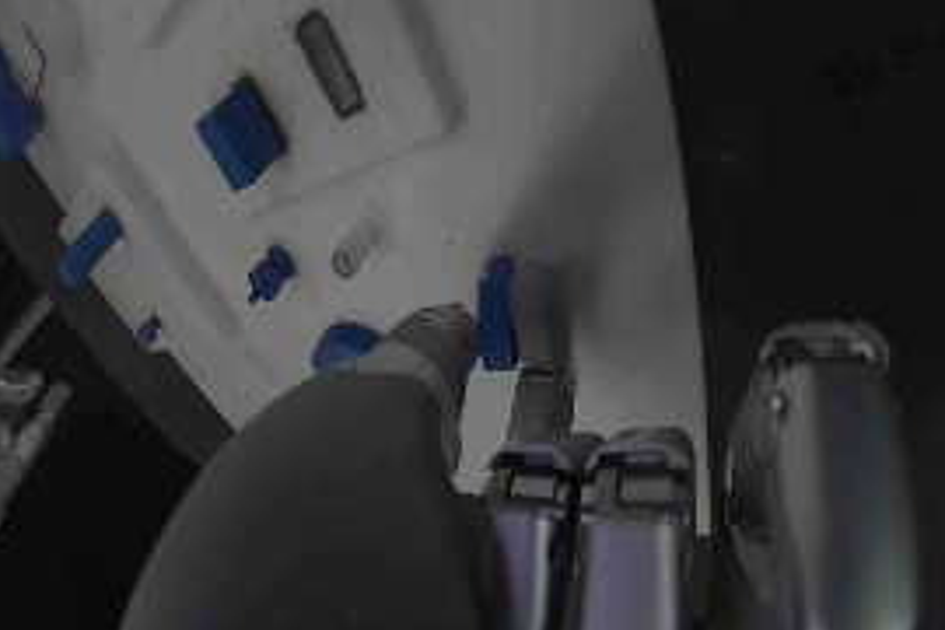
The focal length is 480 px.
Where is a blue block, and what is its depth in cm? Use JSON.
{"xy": [239, 131], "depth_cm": 12.3}
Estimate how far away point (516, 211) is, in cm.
12.7
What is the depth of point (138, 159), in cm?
19.3
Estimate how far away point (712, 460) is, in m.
0.157
